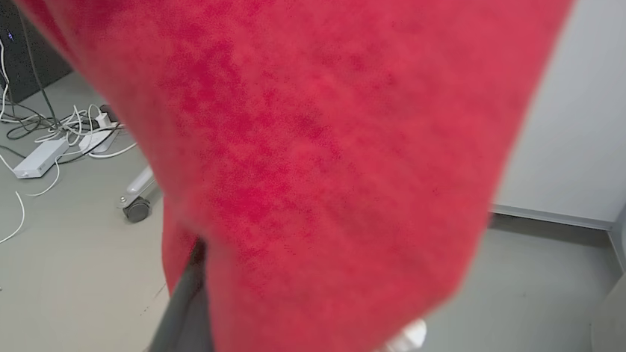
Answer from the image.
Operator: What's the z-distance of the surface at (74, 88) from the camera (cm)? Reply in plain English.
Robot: Estimated at 160.2 cm.
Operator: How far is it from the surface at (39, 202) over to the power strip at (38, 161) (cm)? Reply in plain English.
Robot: Roughly 21.6 cm.
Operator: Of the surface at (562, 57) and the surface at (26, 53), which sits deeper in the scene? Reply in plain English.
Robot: the surface at (26, 53)
